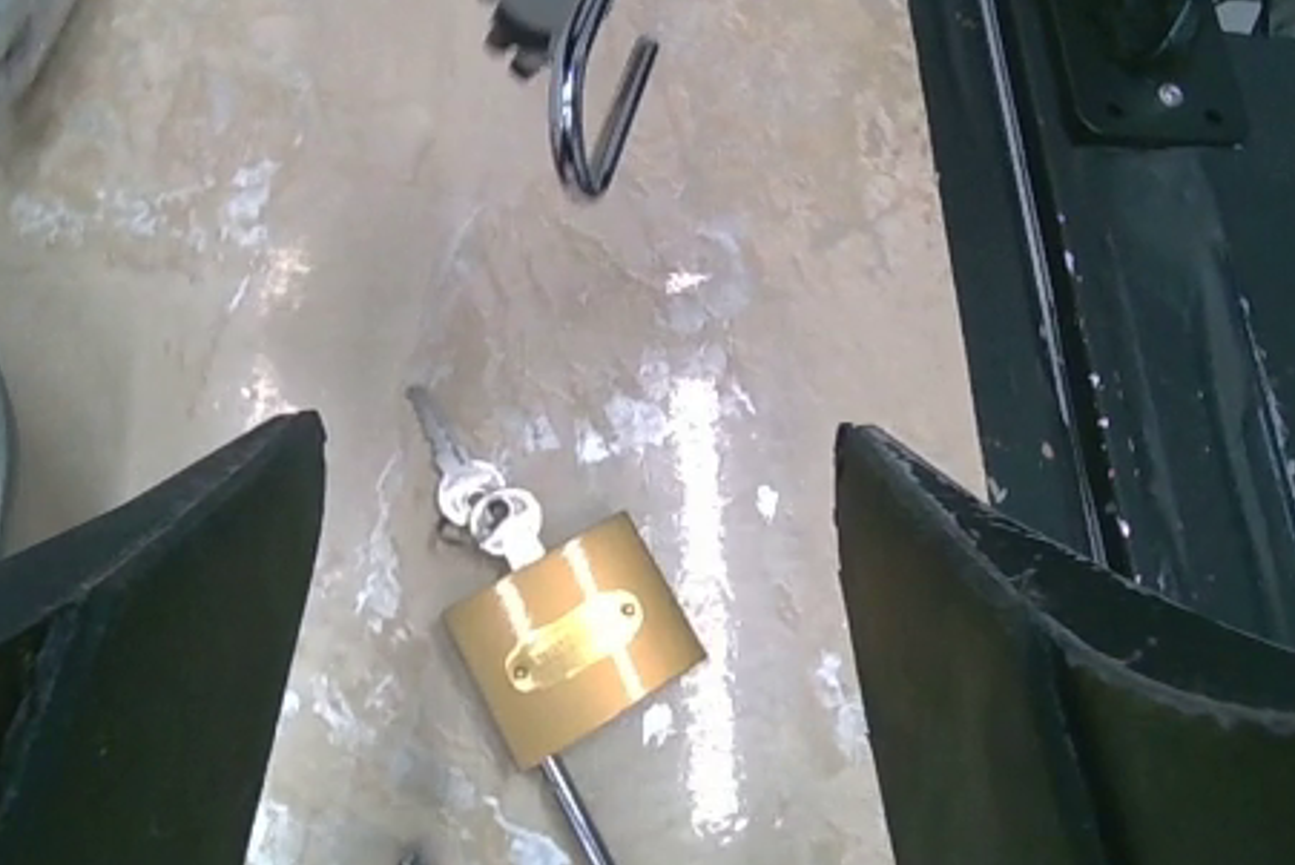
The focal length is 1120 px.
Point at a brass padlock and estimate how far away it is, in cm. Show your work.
Position in the image: (578, 633)
Edge pixels: (483, 692), (668, 587)
Apparent size = √((668 - 483)² + (692 - 587)²) = 213 px
Actual size ≈ 5.5 cm
Distance = focal length × actual size / apparent size = 1120 × 5.5 / 213 = 28.9 cm
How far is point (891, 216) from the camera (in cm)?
37.7
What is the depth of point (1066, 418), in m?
0.363
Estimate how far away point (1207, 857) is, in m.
0.055
